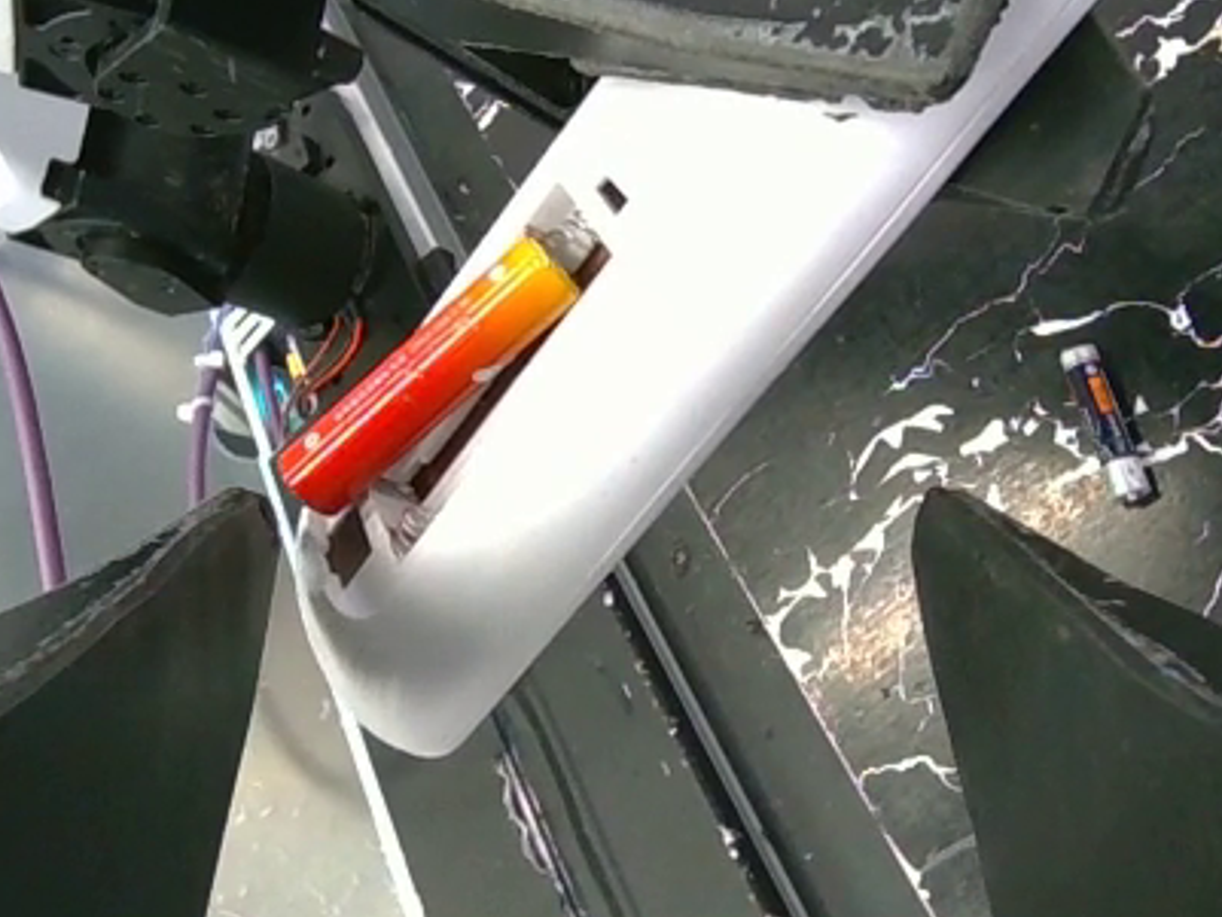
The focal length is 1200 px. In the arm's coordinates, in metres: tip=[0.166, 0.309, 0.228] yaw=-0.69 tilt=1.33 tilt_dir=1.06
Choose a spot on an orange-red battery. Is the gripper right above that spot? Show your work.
Orange-red battery: pixel (489, 324)
Going straight down, the gripper lands at: (598, 521)
Gap right in the picture ≈ 0.002 m
Gap up in the picture ≈ 0.018 m
Picture right, in the arm's axes = (cos(yaw), sin(yaw)) = (cos(-0.69), sin(-0.69)) = (0.771, -0.637)
Picture up, in the arm's axes = (-sin(yaw), cos(yaw)) = (0.637, 0.771)
Move = gap right × picture right + gap up × picture up = 0.002 × (0.771, -0.637) + 0.018 × (0.637, 0.771) = (0.013, 0.013) m
Goal = tip + move = (0.166, 0.309) + (0.013, 0.013) = (0.179, 0.322) m
Distance to move = √(0.013² + 0.013²) = 0.018 m
Lined up (within 0.02 m)? 0.018 < 0.02, so yes
